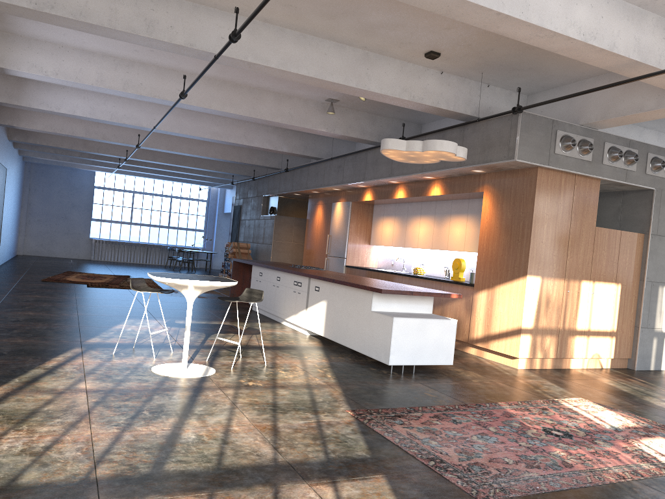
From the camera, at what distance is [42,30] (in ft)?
25.9

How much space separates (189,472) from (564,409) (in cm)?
380

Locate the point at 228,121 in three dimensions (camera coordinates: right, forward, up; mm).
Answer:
(-2783, 12481, 3057)

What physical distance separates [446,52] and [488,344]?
13.1ft

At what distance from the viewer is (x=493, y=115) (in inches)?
300

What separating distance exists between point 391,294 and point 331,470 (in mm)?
3745

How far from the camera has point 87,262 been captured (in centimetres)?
2122

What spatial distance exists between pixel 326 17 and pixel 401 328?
3637mm

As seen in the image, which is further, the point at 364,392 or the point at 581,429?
the point at 364,392

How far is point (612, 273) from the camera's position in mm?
8368

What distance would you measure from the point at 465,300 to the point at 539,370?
1.53 meters

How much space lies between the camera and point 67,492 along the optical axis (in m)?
2.92

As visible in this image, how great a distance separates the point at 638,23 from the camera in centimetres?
555

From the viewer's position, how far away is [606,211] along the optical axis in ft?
30.4

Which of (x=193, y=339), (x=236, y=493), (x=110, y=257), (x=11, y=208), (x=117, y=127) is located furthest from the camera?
(x=110, y=257)

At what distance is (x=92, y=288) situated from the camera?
41.2ft

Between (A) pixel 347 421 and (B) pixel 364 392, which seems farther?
(B) pixel 364 392

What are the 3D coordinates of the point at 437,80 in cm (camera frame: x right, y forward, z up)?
(111, 798, 251)

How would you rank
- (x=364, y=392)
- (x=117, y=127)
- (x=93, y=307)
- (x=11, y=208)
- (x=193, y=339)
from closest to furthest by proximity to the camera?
(x=364, y=392) < (x=193, y=339) < (x=93, y=307) < (x=117, y=127) < (x=11, y=208)

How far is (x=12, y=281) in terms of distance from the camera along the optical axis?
12435mm

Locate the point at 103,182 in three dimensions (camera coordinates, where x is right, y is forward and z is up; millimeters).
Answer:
(-10353, 23488, 3259)

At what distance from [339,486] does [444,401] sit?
96.3 inches

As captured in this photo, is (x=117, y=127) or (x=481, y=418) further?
(x=117, y=127)
